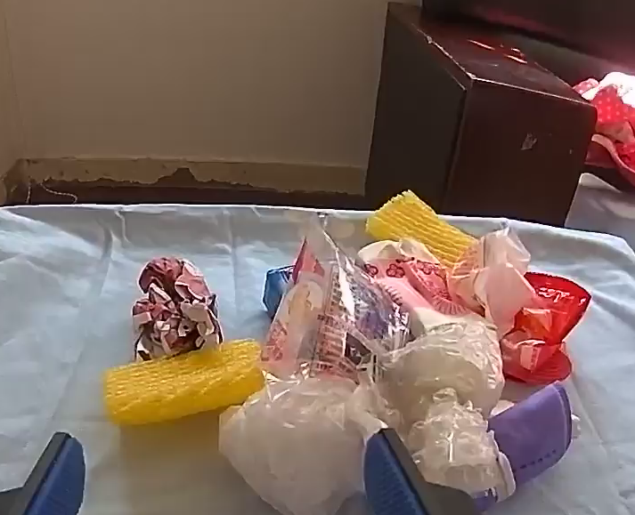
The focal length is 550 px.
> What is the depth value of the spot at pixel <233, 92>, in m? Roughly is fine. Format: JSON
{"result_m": 1.32}
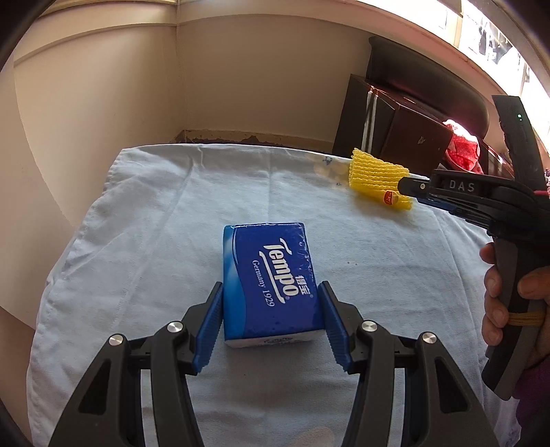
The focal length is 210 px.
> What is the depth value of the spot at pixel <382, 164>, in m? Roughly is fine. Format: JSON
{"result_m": 0.21}
